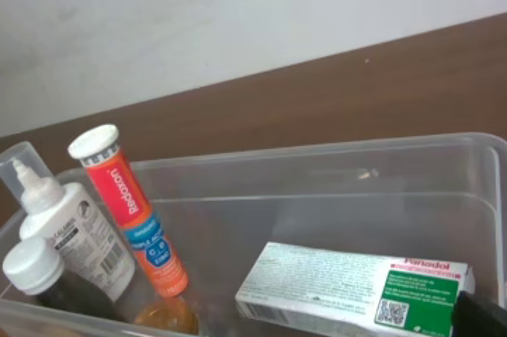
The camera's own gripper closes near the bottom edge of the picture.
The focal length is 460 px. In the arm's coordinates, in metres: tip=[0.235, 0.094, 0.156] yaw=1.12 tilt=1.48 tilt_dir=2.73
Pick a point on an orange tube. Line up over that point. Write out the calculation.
Orange tube: at (125, 225)
Going straight down, the gripper lands: below the image
Gap right in the image ≈ -0.094 m
Gap up in the image ≈ 0.188 m
Image right, in the arm's axes = (cos(yaw), sin(yaw)) = (cos(1.12), sin(1.12)) = (0.436, 0.900)
Image up, in the arm's axes = (-sin(yaw), cos(yaw)) = (-0.900, 0.436)
Move = gap right · image right + gap up · image up = -0.094 · (0.436, 0.900) + 0.188 · (-0.900, 0.436) = (-0.210, -0.003) m
New position = tip + move = (0.235, 0.094) + (-0.210, -0.003) = (0.025, 0.091) m
Length of the move = √((-0.210)² + (-0.003)²) = 0.210 m
Lined up before the move (within 0.02 m)? 0.210 ≥ 0.02, so no
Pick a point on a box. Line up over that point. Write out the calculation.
Box: at (354, 299)
Going straight down, the gripper lands: below the image
Gap right in the image ≈ 0.035 m
Gap up in the image ≈ 0.109 m
Image right, in the arm's axes = (cos(yaw), sin(yaw)) = (cos(1.12), sin(1.12)) = (0.436, 0.900)
Image up, in the arm's axes = (-sin(yaw), cos(yaw)) = (-0.900, 0.436)
Move = gap right · image right + gap up · image up = 0.035 · (0.436, 0.900) + 0.109 · (-0.900, 0.436) = (-0.083, 0.079) m
New position = tip + move = (0.235, 0.094) + (-0.083, 0.079) = (0.152, 0.173) m
Length of the move = √((-0.083)² + 0.079²) = 0.115 m
Lined up before the move (within 0.02 m)? 0.115 ≥ 0.02, so no
